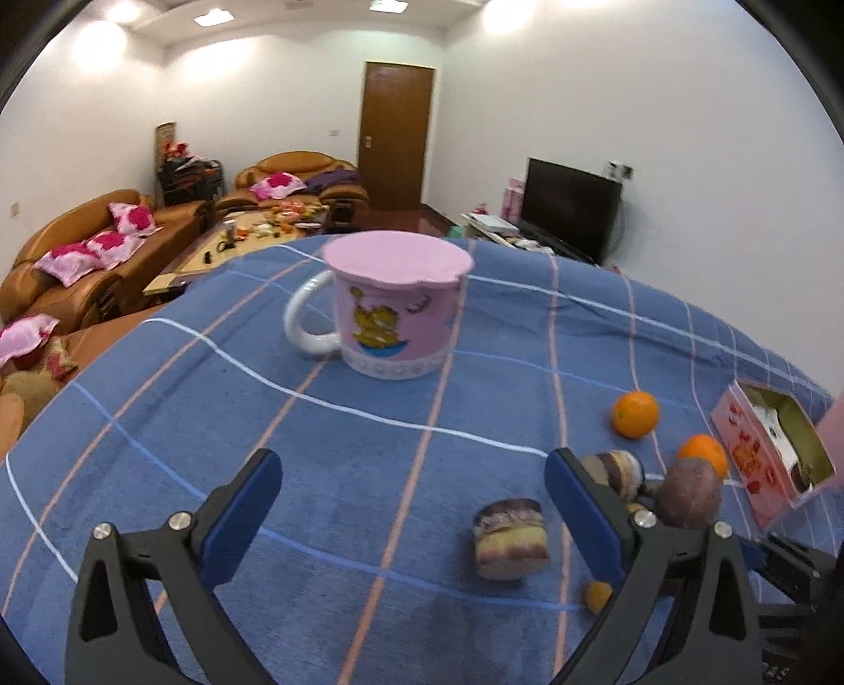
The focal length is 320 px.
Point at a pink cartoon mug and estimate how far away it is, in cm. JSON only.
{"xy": [396, 281], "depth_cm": 17.7}
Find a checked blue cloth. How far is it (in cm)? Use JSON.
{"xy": [356, 584], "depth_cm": 11.4}
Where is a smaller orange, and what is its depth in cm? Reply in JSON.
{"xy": [637, 410], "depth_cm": 18.6}
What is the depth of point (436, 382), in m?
0.230
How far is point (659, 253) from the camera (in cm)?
111.4
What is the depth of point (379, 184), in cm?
376.6
